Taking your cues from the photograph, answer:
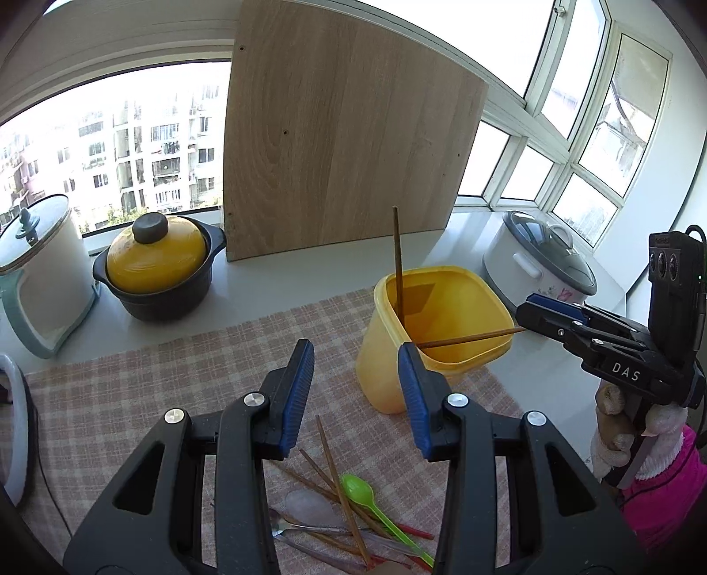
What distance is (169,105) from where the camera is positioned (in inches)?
11.21

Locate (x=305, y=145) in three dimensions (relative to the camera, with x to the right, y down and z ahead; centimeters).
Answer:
(-7.2, -20.3, 36.6)

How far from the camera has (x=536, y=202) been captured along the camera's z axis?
1.366 metres

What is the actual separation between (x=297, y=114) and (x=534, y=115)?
0.897 metres

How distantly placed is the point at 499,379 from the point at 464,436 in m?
0.386

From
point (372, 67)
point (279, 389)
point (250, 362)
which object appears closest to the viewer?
point (279, 389)

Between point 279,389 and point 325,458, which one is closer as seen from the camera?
point 279,389

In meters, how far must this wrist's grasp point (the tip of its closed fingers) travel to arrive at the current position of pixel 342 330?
0.246

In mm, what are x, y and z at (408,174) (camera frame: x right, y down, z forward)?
(109, -217, 513)

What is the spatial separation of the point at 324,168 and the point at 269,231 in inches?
5.33

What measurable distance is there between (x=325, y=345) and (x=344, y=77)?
387mm

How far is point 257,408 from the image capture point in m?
0.073

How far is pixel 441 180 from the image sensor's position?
0.578 m

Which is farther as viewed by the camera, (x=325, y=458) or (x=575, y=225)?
(x=575, y=225)

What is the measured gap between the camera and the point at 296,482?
216mm

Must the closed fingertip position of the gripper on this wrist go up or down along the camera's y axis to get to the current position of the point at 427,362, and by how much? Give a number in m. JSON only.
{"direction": "down", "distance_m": 0.025}

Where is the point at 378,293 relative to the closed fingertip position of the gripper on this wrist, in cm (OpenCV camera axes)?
(2.1, -2.5, 11.1)

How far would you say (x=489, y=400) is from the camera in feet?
1.111

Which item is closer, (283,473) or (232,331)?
(283,473)

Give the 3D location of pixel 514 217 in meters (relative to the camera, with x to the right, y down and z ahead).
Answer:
(0.354, -0.144, 0.522)

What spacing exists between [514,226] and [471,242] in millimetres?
229

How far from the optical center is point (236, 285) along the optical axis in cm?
38.3

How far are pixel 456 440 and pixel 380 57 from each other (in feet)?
1.558

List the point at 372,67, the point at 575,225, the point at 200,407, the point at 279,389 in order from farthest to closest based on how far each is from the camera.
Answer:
the point at 575,225 → the point at 372,67 → the point at 200,407 → the point at 279,389

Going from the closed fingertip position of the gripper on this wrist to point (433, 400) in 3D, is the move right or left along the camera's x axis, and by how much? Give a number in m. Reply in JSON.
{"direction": "right", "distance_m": 0.026}

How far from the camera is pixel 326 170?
412 millimetres

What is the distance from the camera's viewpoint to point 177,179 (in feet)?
1.263
